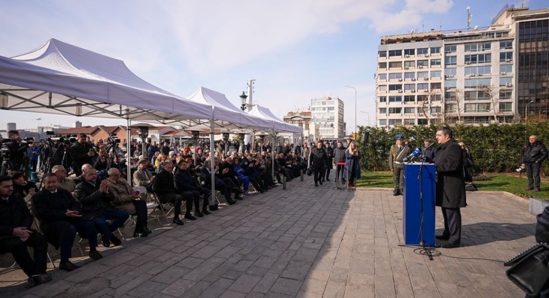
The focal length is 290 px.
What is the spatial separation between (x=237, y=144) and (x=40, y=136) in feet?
74.5

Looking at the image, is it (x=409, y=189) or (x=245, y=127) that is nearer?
(x=409, y=189)

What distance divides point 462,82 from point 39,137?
76030 mm

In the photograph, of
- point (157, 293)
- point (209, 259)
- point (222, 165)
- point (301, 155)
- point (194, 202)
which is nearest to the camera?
point (157, 293)

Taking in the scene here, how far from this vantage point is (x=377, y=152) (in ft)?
51.3

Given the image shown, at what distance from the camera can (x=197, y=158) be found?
12398mm

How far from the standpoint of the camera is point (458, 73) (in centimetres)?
6569

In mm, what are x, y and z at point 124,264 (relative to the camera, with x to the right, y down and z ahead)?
(-2097, 1623, 4105)

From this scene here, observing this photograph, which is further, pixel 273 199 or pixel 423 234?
pixel 273 199

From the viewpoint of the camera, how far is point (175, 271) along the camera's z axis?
3871 mm

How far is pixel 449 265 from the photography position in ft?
13.2

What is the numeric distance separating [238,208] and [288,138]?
1872 cm

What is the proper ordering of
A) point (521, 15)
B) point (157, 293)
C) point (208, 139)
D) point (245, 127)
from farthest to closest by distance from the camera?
1. point (521, 15)
2. point (208, 139)
3. point (245, 127)
4. point (157, 293)

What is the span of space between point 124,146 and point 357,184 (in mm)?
30138

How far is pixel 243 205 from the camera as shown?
26.6 ft

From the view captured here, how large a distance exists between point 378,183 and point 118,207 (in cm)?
937

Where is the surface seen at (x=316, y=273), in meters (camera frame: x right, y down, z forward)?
(0.54, 1.61, 3.79)

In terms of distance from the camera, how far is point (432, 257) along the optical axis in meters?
4.24

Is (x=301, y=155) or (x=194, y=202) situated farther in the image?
(x=301, y=155)

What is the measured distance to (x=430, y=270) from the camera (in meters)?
3.88

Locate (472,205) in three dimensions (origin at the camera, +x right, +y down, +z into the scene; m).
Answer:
(5.24, 1.50, 7.75)

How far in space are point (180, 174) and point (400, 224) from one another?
16.2 feet

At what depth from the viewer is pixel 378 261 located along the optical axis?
4.20m
